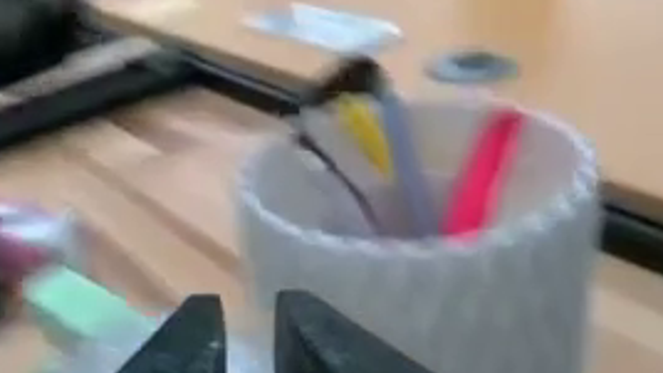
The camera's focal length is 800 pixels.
Q: Can you tell how far point (530, 235) is from the camera in inches? Answer in a sentence.
A: I'd say 9.3 inches.
Q: depth from camera for point (622, 174)
(in inches) Answer in a sentence.
A: The camera is 20.9 inches from point (622, 174).
Q: farther from camera: point (260, 119) than point (82, 329)?
A: Yes.
Q: How far is point (540, 23) from me, looking through this camera in inches? Tell me briefly.
A: 32.2 inches or so.
Q: So how far away from us is point (585, 342) in this picture in inches? Answer in a sentence.
A: Point (585, 342) sits about 11.1 inches away.
Q: How far is point (632, 255) from me, looking through this camera in inches? Tell me briefly.
A: Maybe 17.2 inches.
Q: Tell me the distance between point (632, 255) and point (585, 342). (in inches) Tell me briefly.
A: Straight line: 6.6 inches.
